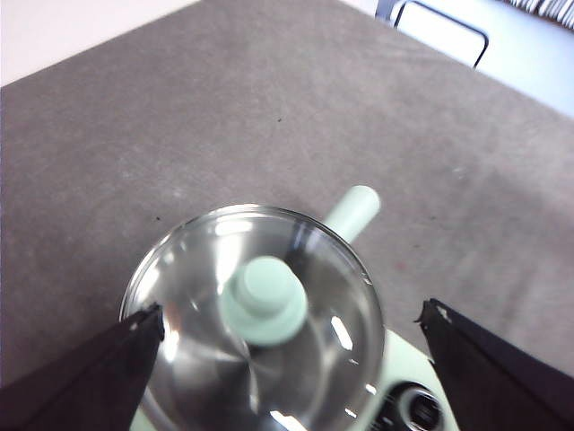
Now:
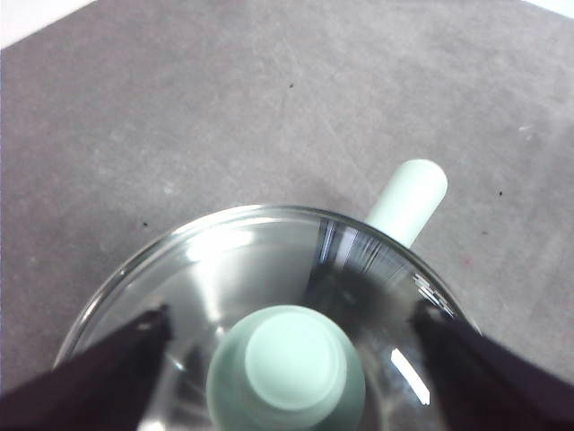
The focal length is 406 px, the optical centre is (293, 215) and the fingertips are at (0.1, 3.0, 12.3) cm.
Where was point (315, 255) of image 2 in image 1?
[290, 243]
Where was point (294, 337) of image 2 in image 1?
[270, 268]
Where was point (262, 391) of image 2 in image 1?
[252, 290]
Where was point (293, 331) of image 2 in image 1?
[270, 266]
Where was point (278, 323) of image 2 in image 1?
[262, 261]
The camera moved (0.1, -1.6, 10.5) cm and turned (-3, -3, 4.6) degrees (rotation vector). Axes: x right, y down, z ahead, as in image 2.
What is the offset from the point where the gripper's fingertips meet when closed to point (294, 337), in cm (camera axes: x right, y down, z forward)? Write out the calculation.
In image 1: (270, 268)
Lens distortion: small
With the camera's turn undone = (270, 268) rotated by (3, 3, -4.6) degrees = (295, 247)
Parallax in y = 247 - 337 = -90 px
Pixels from centre = 247 - 215 = 32 px
Depth = (focal length * move down - pixels from centre * move ahead) / parallax = (406 * (-1.6) - 32 * 10.5) / (-90) = (-649.6 - 336) / (-90) = -985.6 / (-90) = 11.0 cm
Right of the camera = (x - centre x) * depth / focal length = (294 - 293) * 11.0 / 406 = 0.0 cm
Down from the camera = (y - centre y) * depth / focal length = (337 - 215) * 11.0 / 406 = 3.3 cm
Offset = (right, down, depth) - fingertips = (0.0, 3.3, 11.0) - (0.1, 3.0, 12.3) = (-0.1, 0.3, -1.3) cm
Is that point where the fingertips would close? yes
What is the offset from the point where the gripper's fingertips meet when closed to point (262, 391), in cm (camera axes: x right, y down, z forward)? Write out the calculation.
In image 1: (252, 290)
Lens distortion: small
With the camera's turn undone = (252, 290) rotated by (3, 3, -4.6) degrees = (279, 270)
Parallax in y = 270 - 391 = -121 px
Pixels from centre = 270 - 215 = 55 px
Depth = (focal length * move down - pixels from centre * move ahead) / parallax = (406 * (-1.6) - 55 * 10.5) / (-121) = (-649.6 - 577.5) / (-121) = -1227.1 / (-121) = 10.1 cm
Right of the camera = (x - centre x) * depth / focal length = (262 - 293) * 10.1 / 406 = -0.8 cm
Down from the camera = (y - centre y) * depth / focal length = (391 - 215) * 10.1 / 406 = 4.4 cm
Offset = (right, down, depth) - fingertips = (-0.8, 4.4, 10.1) - (0.1, 3.0, 12.3) = (-0.9, 1.4, -2.2) cm
Is that point where the fingertips would close? yes
